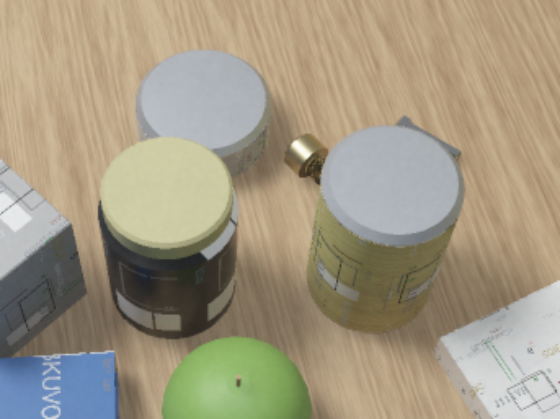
So which is further, point (224, 141) or the jar at (170, 237)?
Point (224, 141)
depth from camera for point (164, 163)
In mm, please.
559mm
From the camera's viewpoint, is point (88, 189) closer in than the can at (382, 227)?
No
between point (209, 400) and point (284, 220) which is further from camera
Point (284, 220)
Please estimate how far the jar at (170, 237) lies from the can at (382, 227). In mm, please.
105mm
Work out how far point (224, 141) is from point (209, 400). In mm, please.
185mm
Estimate how far from the lens point (239, 97) is. In mm, please.
676mm
For the log: distance between point (88, 189) and point (164, 163)? In mm, please.
131mm
